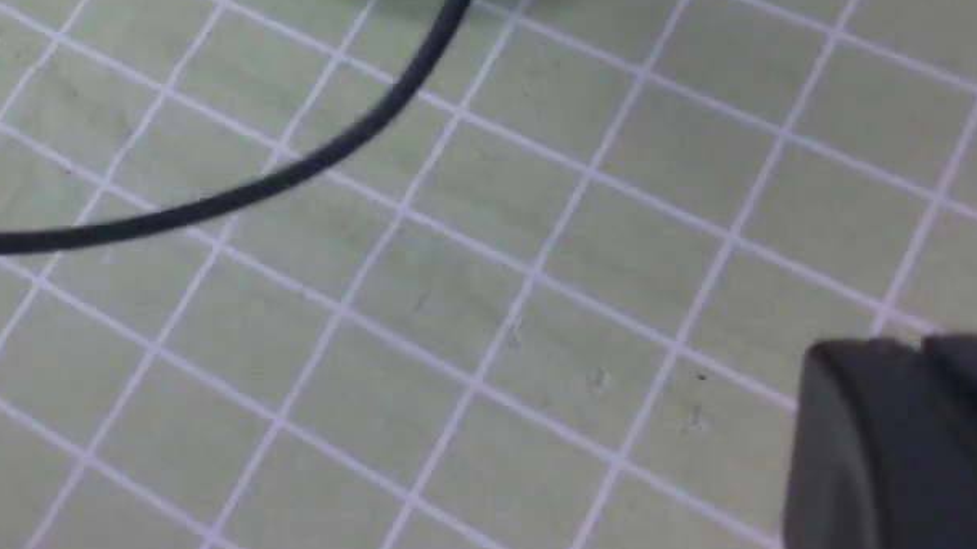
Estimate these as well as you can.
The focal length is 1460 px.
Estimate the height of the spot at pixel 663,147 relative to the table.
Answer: 0.0 cm
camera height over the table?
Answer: 44.9 cm
